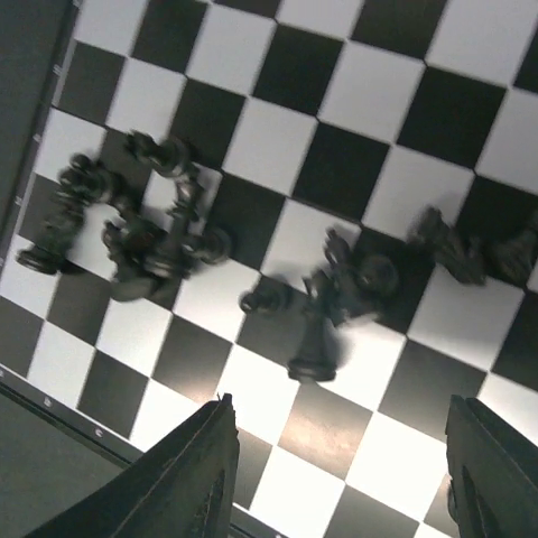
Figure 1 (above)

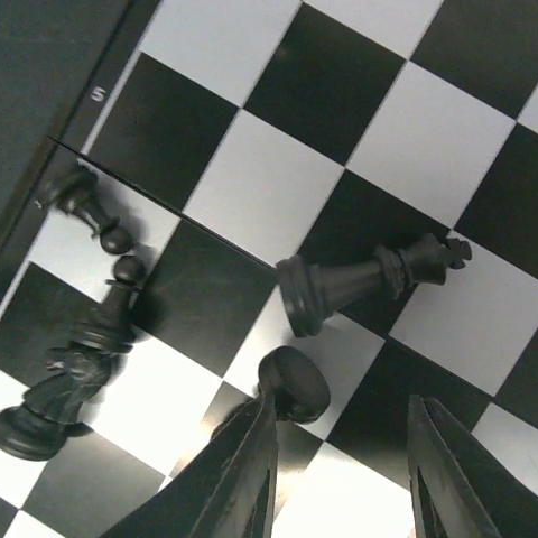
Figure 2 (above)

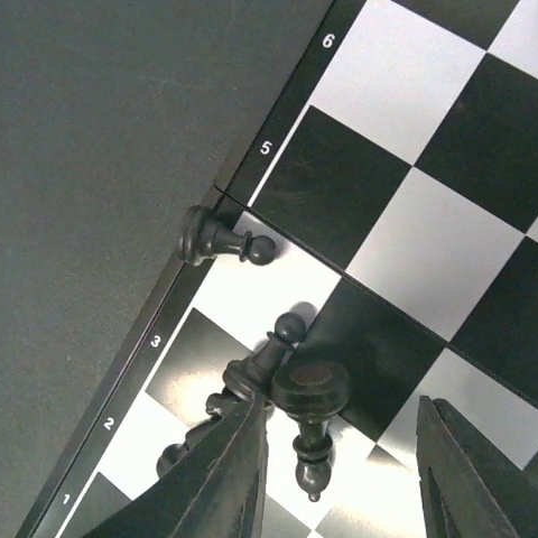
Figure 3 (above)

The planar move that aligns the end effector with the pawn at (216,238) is 3.3 centimeters left and 2.9 centimeters up.
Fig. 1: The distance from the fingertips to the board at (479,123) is 11.6 centimeters.
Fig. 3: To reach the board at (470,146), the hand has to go right.
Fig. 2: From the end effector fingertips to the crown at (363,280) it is 3.2 centimeters.
